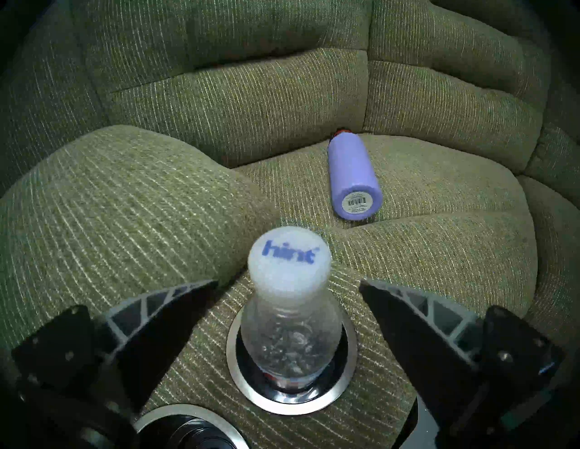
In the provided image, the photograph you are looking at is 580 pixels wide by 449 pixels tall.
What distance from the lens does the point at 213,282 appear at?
109 millimetres

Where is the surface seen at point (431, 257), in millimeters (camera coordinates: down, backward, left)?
(49, -300, -206)

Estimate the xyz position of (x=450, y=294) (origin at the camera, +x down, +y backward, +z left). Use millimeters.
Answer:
(98, -276, -223)

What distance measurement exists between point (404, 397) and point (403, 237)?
0.723 ft

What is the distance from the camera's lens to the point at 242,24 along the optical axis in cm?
35.5

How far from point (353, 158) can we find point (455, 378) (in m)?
0.341

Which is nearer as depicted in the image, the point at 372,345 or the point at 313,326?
the point at 313,326

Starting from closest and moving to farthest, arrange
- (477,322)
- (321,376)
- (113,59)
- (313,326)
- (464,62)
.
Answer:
(477,322)
(313,326)
(321,376)
(113,59)
(464,62)

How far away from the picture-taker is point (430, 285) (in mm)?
279

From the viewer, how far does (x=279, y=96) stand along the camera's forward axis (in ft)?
1.452

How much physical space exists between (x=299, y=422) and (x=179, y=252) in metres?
0.151

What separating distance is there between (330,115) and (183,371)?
21.84 inches

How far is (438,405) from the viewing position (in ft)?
0.181

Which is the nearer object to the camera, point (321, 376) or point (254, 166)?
point (321, 376)

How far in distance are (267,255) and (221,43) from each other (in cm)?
46.5

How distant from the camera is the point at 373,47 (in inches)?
20.16

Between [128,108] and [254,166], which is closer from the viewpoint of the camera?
[128,108]

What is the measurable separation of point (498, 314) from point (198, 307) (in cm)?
11.1

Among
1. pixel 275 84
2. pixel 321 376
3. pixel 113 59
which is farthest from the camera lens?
pixel 275 84

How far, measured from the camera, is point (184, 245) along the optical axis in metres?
0.160

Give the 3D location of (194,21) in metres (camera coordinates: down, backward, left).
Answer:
(-0.353, -0.316, 0.163)

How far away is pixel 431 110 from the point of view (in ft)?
1.788

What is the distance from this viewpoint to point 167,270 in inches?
5.92
